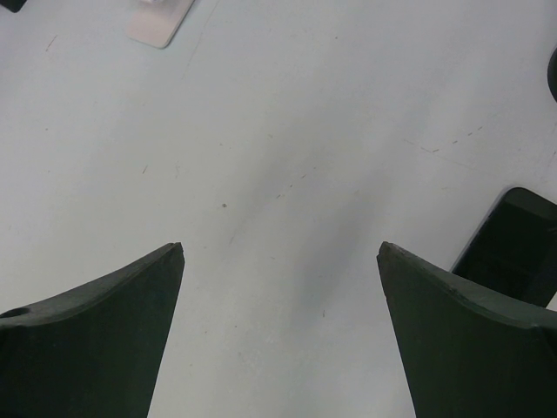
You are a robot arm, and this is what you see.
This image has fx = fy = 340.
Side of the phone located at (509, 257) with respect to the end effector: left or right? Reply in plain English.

Right, that's it.

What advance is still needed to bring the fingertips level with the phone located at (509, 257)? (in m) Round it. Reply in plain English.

Around 0.07 meters to go.

